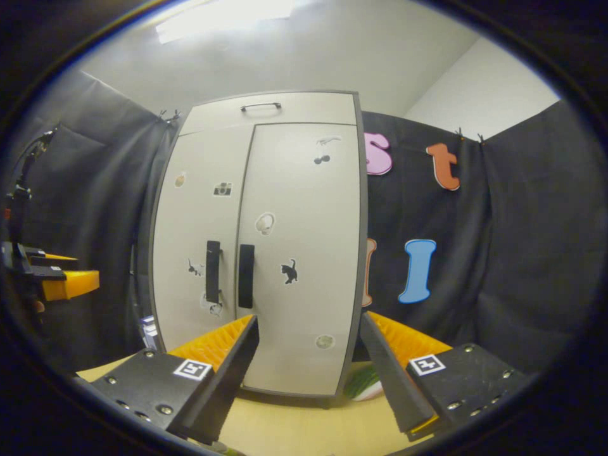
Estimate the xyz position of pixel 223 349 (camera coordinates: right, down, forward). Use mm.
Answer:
(-46, 78, 89)

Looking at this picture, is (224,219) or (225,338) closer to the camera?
(225,338)

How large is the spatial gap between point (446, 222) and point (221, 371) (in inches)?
38.48

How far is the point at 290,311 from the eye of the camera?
37.2 cm

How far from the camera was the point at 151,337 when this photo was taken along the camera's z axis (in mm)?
379

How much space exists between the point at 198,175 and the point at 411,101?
2.237 metres

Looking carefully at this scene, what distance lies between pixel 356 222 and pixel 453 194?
0.722 meters

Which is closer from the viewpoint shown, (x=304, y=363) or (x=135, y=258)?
(x=304, y=363)

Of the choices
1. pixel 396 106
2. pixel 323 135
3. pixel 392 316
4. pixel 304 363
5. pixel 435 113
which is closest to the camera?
pixel 304 363

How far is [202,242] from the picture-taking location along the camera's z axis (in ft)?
1.301

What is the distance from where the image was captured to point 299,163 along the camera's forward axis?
42.0 cm

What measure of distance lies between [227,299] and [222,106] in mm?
587

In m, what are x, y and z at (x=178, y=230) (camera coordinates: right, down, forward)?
(-0.288, 0.004, 0.403)

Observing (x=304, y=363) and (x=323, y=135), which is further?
(x=323, y=135)

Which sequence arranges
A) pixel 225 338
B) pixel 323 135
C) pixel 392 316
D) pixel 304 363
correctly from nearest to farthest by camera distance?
pixel 225 338 → pixel 304 363 → pixel 323 135 → pixel 392 316

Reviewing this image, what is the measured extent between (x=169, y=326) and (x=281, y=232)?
0.399 metres

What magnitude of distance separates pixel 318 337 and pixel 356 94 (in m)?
0.723

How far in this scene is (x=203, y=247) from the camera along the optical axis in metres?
0.395

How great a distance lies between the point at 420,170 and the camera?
0.776 metres

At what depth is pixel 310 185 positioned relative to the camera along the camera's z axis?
41.1 centimetres

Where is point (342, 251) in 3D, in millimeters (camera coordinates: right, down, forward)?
(74, 52, 387)

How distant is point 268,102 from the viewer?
46.0 centimetres

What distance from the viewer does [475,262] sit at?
716 mm
